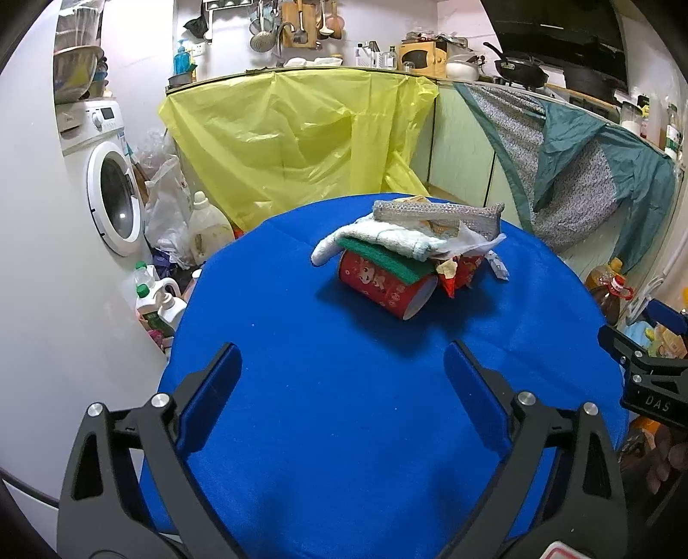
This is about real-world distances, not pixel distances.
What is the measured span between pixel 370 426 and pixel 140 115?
1309mm

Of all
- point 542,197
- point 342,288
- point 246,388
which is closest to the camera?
point 246,388

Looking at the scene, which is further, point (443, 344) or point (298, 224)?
point (298, 224)

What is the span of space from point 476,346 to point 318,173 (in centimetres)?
111.3

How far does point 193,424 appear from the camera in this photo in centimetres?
6.4

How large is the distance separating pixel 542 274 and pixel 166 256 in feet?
3.936

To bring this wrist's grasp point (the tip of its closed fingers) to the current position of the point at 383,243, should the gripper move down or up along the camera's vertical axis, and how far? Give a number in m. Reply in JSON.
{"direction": "up", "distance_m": 0.059}

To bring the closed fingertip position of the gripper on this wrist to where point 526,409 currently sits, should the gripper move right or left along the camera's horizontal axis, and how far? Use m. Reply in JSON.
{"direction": "right", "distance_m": 0.057}

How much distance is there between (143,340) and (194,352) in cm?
51.3

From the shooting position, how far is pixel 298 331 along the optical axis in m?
0.236

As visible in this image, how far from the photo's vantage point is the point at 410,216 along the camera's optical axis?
235 mm

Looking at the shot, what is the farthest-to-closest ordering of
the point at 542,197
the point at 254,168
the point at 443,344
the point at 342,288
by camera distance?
the point at 254,168 → the point at 542,197 → the point at 342,288 → the point at 443,344

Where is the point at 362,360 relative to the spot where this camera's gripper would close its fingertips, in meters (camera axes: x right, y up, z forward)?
(0.018, -0.036, 0.080)

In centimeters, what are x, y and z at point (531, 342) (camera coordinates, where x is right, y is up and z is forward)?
(19.2, -6.9, 20.9)

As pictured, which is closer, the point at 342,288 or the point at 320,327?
the point at 320,327

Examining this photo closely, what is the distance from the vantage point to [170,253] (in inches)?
36.95

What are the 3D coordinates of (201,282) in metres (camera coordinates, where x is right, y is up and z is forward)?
(-0.172, -0.009, 0.293)

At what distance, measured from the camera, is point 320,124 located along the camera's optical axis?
3.313 ft

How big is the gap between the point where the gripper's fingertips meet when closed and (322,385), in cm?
8.2

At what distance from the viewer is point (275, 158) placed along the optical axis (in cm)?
104.5

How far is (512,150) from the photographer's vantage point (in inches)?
34.95

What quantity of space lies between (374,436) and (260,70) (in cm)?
118.8

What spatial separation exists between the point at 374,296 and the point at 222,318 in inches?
6.08

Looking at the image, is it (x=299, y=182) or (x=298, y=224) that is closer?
(x=298, y=224)

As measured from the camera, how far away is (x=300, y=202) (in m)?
1.150

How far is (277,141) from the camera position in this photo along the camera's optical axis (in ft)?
3.268

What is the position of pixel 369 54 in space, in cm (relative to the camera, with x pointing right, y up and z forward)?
(17.2, 133.1, 117.6)
